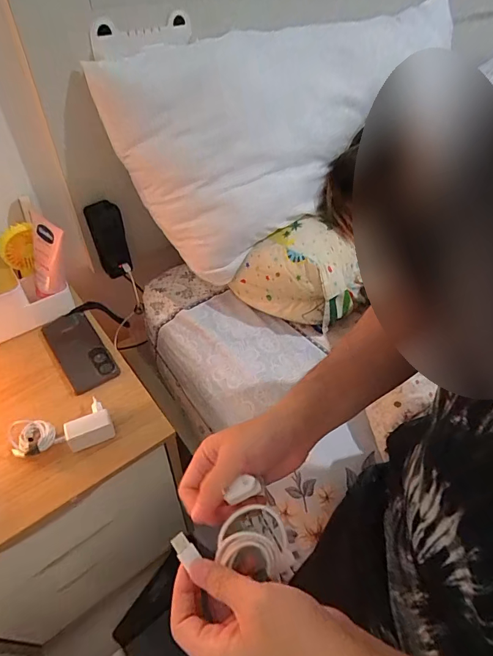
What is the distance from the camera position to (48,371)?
2.138 feet

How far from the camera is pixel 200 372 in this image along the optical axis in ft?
2.28

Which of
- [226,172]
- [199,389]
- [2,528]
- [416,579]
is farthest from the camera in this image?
[199,389]

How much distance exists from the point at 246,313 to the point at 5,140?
1.592ft

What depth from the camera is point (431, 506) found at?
0.35m

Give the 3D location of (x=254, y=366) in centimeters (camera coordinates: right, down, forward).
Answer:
(1.3, 6.6, 68.8)

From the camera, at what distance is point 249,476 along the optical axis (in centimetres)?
36.1

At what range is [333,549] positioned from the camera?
0.49 meters

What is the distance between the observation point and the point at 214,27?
0.70 m

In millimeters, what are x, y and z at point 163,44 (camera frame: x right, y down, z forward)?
(-121, -414, 581)

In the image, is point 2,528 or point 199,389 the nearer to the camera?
point 2,528

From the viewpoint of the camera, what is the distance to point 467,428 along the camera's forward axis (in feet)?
0.99

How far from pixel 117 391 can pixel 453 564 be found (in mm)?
489

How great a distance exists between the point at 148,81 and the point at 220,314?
407 millimetres

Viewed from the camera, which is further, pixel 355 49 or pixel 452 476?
pixel 355 49

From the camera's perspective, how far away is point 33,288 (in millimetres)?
698

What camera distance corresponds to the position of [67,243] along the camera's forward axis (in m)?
0.86

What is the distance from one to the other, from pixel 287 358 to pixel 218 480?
361 mm

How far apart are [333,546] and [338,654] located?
250mm

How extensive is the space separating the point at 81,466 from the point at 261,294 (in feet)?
1.30

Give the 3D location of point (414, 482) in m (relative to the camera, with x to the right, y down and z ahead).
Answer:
(0.170, 0.157, 0.402)

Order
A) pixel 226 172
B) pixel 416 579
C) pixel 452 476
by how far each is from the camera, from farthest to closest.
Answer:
pixel 226 172
pixel 416 579
pixel 452 476

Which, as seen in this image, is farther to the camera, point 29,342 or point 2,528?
point 29,342
